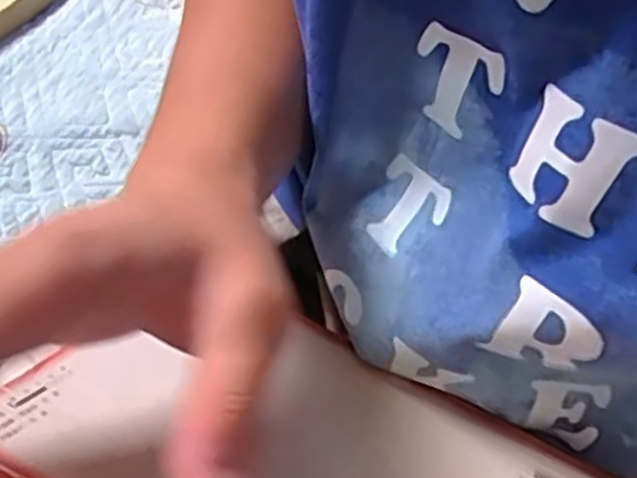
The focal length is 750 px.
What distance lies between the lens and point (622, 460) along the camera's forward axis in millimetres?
300

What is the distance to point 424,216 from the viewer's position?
296 millimetres

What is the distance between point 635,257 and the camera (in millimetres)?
240

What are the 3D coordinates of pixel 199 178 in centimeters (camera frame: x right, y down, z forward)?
(-3.9, -1.9, 24.0)

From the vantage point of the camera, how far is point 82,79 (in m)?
0.60

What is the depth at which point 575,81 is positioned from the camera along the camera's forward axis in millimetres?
240

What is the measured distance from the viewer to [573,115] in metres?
0.24

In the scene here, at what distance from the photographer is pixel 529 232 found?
0.26 metres

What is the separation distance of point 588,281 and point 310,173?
0.412ft

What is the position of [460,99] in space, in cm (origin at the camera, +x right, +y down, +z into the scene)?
(4.6, -4.7, 26.9)

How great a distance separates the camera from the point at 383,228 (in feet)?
1.01

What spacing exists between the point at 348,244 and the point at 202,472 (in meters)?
0.16

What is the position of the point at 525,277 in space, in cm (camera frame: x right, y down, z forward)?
(6.4, 1.3, 26.0)

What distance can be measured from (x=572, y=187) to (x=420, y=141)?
64 millimetres

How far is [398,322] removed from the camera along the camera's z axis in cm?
29.7
